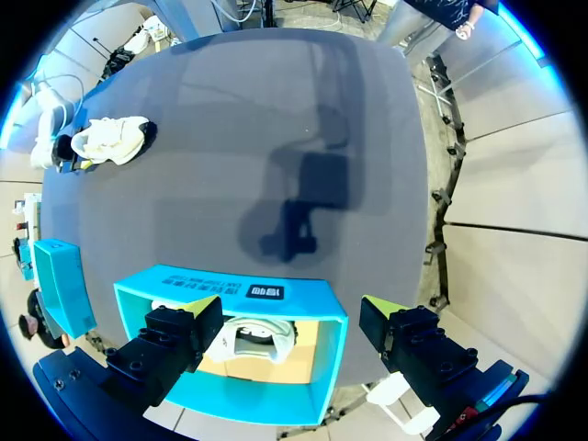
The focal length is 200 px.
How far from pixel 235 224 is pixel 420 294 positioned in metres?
1.467

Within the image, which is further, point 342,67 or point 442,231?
point 442,231

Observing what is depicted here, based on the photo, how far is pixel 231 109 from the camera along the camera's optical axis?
33.8 centimetres

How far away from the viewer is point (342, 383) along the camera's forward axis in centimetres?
37.9

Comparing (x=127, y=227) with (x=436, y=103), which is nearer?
(x=127, y=227)

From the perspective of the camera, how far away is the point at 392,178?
357mm

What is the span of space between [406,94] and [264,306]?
22.07 inches

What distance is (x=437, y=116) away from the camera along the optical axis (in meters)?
1.113

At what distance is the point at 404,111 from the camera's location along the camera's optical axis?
350mm

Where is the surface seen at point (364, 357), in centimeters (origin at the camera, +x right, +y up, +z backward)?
(17.8, -33.0, -37.6)

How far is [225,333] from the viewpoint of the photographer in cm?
25.2

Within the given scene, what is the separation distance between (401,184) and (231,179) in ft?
1.123

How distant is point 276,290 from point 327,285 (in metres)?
0.096

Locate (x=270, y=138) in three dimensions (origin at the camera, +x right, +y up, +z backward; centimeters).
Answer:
(-4.2, 16.6, -34.5)

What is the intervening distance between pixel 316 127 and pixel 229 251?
29.4 cm

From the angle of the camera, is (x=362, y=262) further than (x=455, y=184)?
No

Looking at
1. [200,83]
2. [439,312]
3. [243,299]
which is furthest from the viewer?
[439,312]

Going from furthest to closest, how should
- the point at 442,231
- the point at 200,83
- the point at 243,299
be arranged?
the point at 442,231, the point at 200,83, the point at 243,299

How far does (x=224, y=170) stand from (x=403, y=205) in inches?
14.54

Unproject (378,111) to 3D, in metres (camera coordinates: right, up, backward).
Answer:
(0.190, 0.252, -0.348)

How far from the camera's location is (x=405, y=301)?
372mm

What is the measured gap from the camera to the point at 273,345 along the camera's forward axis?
0.964ft

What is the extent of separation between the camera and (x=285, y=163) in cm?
34.8
